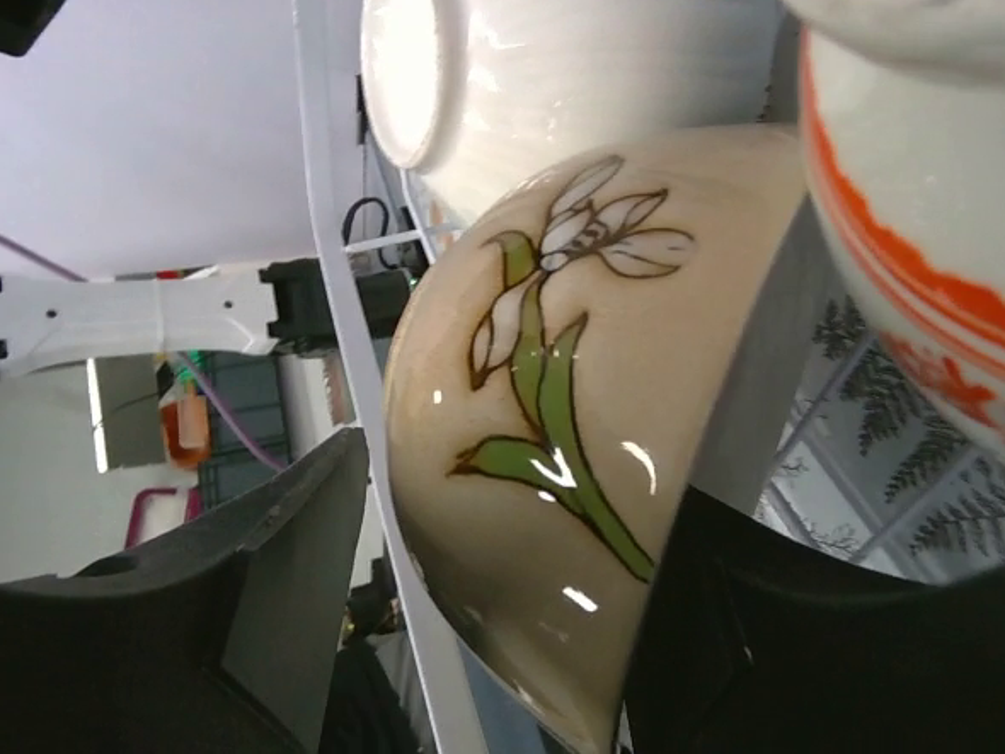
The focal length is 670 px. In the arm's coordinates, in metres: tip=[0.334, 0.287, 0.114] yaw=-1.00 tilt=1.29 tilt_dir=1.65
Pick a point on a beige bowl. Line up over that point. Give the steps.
Beige bowl: pixel (598, 353)
Spot straight below the gripper: (832, 379)
Gap right in the image ~ 0.058 m, after correcting for the viewing angle (in raw pixels, the point is left of the landing spot)
Gap up in the image ~ 0.045 m
Image right, in the arm's axes = (cos(yaw), sin(yaw)) = (cos(-1.00), sin(-1.00)) = (0.540, -0.841)
Image up, in the arm's axes = (-sin(yaw), cos(yaw)) = (0.841, 0.540)
Move = gap right * image right + gap up * image up = 0.058 * (0.540, -0.841) + 0.045 * (0.841, 0.540) = (0.069, -0.024) m
New position = tip + move = (0.334, 0.287) + (0.069, -0.024) = (0.403, 0.263) m
Length of the move = sqrt(0.069**2 + (-0.024)**2) = 0.073 m
Already lined up (within 0.02 m)? 0.073 >= 0.02, so no
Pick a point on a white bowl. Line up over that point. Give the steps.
White bowl: pixel (520, 55)
Spot straight below the gripper: (832, 379)
Gap right in the image ~ -0.019 m
Gap up in the image ~ 0.079 m
Image right, in the arm's axes = (cos(yaw), sin(yaw)) = (cos(-1.00), sin(-1.00)) = (0.540, -0.841)
Image up, in the arm's axes = (-sin(yaw), cos(yaw)) = (0.841, 0.540)
Move = gap right * image right + gap up * image up = -0.019 * (0.540, -0.841) + 0.079 * (0.841, 0.540) = (0.056, 0.059) m
New position = tip + move = (0.334, 0.287) + (0.056, 0.059) = (0.390, 0.346) m
Length of the move = sqrt(0.056**2 + 0.059**2) = 0.081 m
Already lined up (within 0.02 m)? 0.081 >= 0.02, so no
